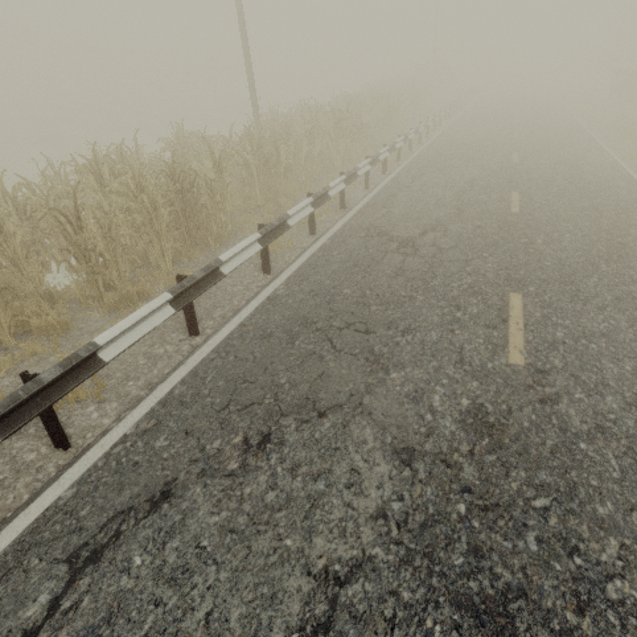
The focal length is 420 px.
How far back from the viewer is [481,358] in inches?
187

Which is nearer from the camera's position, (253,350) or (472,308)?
(253,350)

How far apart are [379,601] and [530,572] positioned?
1.03m

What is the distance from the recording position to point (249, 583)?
2.94m

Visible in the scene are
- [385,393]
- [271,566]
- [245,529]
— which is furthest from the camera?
[385,393]

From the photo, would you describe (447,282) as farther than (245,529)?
Yes

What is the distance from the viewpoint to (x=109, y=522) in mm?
3456

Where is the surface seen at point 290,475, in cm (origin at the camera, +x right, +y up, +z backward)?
(-22, -130, -364)

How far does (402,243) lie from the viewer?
788cm

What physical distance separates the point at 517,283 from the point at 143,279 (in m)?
6.11

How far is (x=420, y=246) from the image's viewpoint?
7705 millimetres

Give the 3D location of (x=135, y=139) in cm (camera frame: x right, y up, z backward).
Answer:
(-482, 480, -1154)

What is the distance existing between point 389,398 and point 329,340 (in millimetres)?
1270

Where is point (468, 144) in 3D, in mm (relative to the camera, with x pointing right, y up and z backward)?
(6271, 7253, -16796)

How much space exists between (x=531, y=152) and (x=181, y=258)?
1365cm

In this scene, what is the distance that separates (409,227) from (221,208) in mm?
3916

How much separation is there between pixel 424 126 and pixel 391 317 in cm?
1503

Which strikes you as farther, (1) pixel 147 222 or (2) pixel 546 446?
(1) pixel 147 222

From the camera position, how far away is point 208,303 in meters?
6.72

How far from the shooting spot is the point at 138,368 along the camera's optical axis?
541cm

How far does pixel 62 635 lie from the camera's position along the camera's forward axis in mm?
2822

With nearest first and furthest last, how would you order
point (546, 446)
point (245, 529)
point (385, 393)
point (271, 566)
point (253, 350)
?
point (271, 566) → point (245, 529) → point (546, 446) → point (385, 393) → point (253, 350)

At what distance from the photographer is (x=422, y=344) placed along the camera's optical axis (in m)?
5.07
